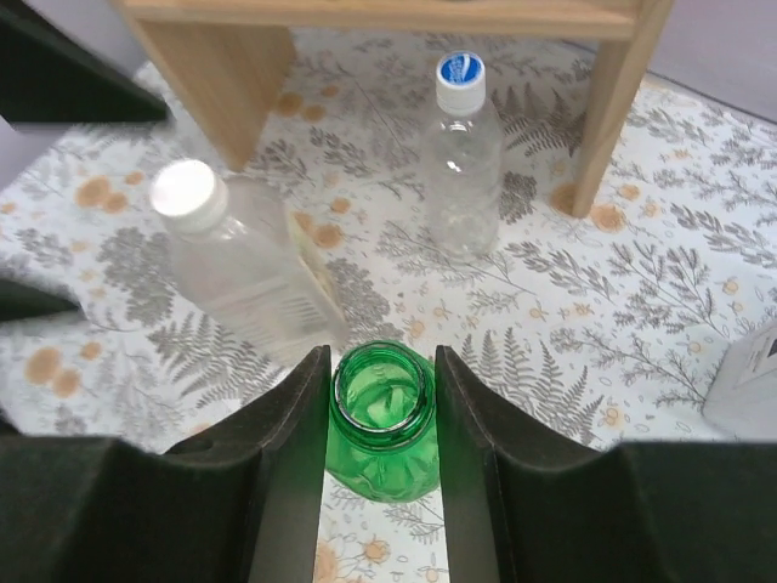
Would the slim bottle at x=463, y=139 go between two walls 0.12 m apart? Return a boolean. true
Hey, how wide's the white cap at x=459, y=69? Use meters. Maybe 0.029 m.
